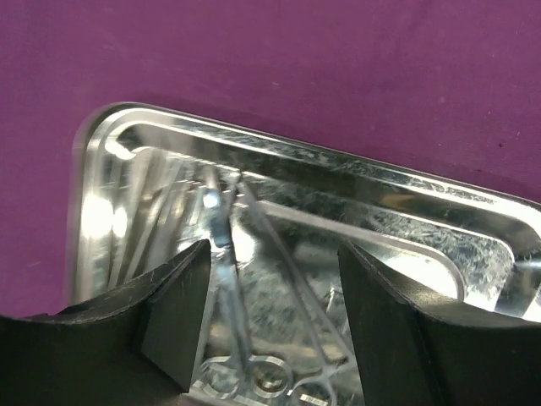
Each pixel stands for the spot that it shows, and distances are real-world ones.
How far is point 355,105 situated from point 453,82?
1.66 inches

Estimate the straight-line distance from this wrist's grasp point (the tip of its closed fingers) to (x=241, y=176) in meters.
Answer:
0.04

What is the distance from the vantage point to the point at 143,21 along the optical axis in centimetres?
16.1

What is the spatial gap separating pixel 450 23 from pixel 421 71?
0.071 feet

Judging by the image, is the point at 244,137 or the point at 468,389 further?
the point at 244,137

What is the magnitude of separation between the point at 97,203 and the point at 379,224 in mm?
153

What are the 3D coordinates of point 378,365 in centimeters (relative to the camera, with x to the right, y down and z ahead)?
(2.9, 4.4, 9.3)

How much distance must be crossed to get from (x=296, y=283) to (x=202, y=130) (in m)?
0.09

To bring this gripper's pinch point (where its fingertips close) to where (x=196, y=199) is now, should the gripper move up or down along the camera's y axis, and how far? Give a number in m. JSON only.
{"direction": "up", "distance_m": 0.023}

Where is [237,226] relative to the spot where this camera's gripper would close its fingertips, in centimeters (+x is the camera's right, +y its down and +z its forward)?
(-2.0, -0.9, 2.5)

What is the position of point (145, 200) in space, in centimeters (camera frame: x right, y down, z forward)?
(-7.2, -0.4, 18.0)

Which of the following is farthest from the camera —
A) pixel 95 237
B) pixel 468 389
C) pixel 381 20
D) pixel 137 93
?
pixel 95 237

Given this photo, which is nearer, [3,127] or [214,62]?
[214,62]

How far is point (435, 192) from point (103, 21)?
0.18 m

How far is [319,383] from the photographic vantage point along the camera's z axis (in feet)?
0.61

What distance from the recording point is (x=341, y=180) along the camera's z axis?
15.9 cm

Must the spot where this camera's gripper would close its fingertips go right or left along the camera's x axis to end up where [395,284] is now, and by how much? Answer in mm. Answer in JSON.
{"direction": "right", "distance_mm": 34}

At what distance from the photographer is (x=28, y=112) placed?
18.4cm

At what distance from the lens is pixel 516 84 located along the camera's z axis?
5.45 inches

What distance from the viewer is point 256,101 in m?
0.16

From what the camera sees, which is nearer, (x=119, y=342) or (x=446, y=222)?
(x=119, y=342)

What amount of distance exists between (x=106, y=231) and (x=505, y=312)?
0.21 meters

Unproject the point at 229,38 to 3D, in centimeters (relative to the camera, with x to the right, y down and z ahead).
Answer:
(-2.3, -8.0, 15.6)

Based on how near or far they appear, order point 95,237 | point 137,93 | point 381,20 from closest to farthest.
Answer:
1. point 381,20
2. point 137,93
3. point 95,237

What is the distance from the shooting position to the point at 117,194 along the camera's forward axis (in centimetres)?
18.3

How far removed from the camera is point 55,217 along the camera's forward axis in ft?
0.64

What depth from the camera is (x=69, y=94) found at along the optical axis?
0.18 m
